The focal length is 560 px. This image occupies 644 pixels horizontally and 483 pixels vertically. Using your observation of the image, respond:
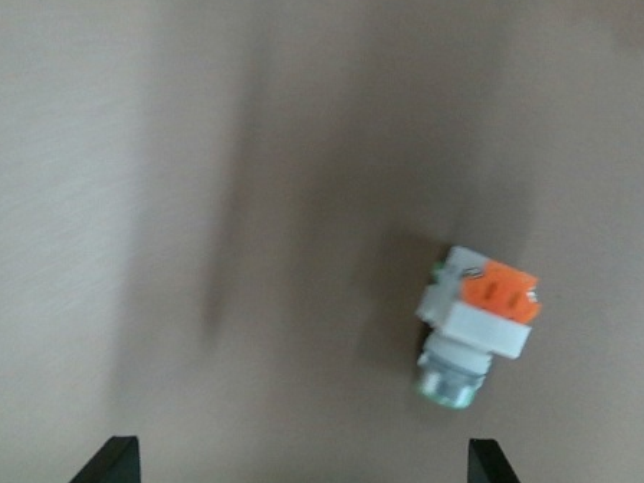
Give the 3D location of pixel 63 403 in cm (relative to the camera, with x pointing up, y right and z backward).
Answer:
(-6.4, -10.3, -22.4)

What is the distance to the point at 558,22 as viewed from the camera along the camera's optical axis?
9.31 inches

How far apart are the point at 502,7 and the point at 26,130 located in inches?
7.62

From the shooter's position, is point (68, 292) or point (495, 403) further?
point (495, 403)

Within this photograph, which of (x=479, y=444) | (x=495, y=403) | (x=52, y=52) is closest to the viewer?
(x=479, y=444)

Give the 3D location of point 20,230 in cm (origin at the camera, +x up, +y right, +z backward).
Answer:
(0.4, -11.2, -21.0)

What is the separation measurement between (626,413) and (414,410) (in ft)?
0.387

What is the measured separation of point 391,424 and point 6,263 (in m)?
0.174

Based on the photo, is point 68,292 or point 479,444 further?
point 68,292

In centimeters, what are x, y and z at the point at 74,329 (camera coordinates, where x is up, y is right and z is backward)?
(-3.5, -9.7, -22.0)

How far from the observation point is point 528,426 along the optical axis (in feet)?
0.886

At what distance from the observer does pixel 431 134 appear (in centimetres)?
23.4

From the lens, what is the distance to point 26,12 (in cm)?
19.8

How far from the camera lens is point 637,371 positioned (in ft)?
0.913

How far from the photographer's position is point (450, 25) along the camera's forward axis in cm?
22.7

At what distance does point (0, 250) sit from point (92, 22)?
0.297 ft

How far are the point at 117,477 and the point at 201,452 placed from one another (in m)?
0.107

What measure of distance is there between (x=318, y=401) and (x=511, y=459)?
10.5 cm

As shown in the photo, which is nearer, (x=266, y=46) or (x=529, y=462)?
(x=266, y=46)

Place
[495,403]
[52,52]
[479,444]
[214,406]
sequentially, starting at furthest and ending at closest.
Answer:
1. [495,403]
2. [214,406]
3. [52,52]
4. [479,444]

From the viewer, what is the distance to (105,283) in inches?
8.63

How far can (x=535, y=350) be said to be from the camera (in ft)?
0.862

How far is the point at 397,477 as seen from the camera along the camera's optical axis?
260 mm
